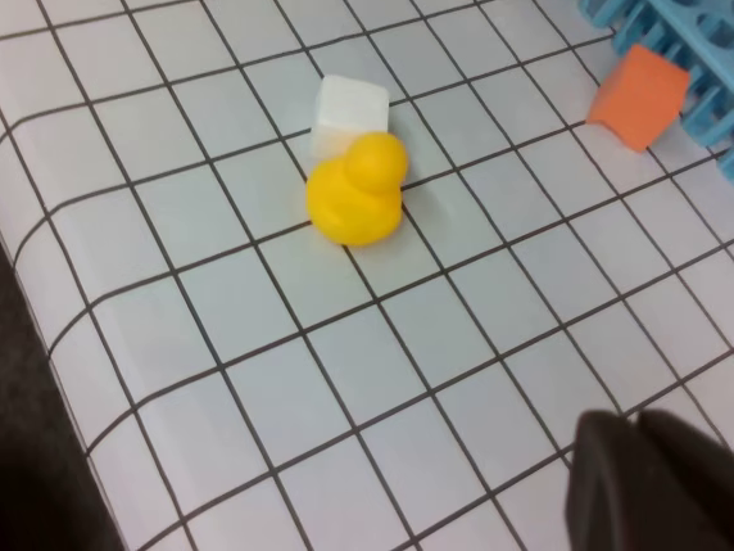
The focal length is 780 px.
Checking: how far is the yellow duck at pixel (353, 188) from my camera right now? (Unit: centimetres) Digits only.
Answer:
34.6
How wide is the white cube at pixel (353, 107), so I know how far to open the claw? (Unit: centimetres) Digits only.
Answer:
3.4
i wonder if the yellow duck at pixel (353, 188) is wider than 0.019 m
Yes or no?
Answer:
Yes.
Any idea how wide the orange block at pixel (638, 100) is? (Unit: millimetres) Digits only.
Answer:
42
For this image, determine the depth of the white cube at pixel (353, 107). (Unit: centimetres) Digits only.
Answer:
36.4
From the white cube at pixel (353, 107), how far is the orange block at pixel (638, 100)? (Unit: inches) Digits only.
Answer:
6.4
